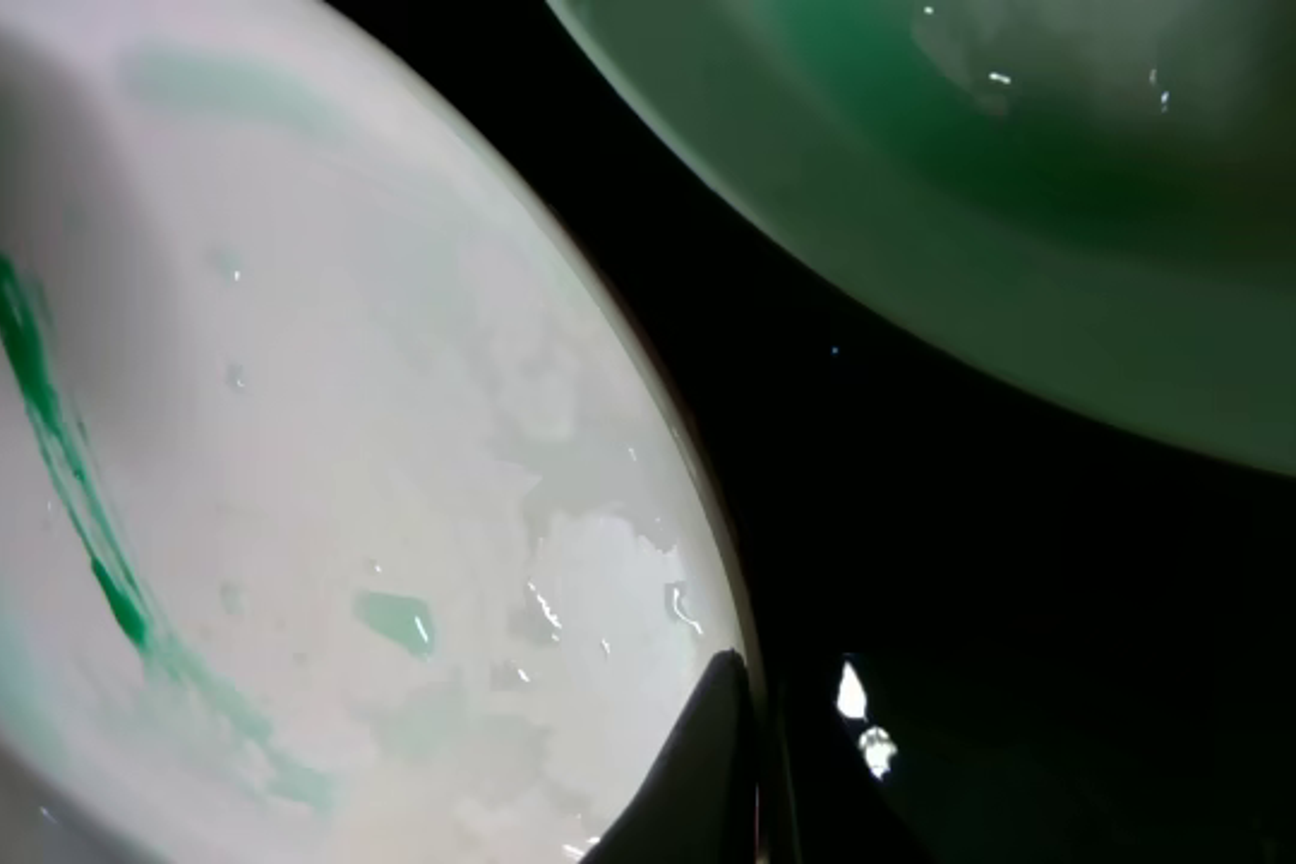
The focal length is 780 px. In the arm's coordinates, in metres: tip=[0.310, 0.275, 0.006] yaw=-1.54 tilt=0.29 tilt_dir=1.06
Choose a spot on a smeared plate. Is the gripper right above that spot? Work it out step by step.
Smeared plate: pixel (346, 433)
Spot straight below the gripper: (774, 645)
Gap right in the image ≈ -0.069 m
Gap up in the image ≈ 0.025 m
Image right, in the arm's axes = (cos(yaw), sin(yaw)) = (cos(-1.54), sin(-1.54)) = (0.031, -1.000)
Image up, in the arm's axes = (-sin(yaw), cos(yaw)) = (1.000, 0.031)
Move = gap right × image right + gap up × image up = -0.069 × (0.031, -1.000) + 0.025 × (1.000, 0.031) = (0.023, 0.070) m
Goal = tip + move = (0.310, 0.275) + (0.023, 0.070) = (0.333, 0.345) m
Distance to move = √(0.023² + 0.070²) = 0.074 m
Lined up (within 0.02 m)? 0.074 ≥ 0.02, so no
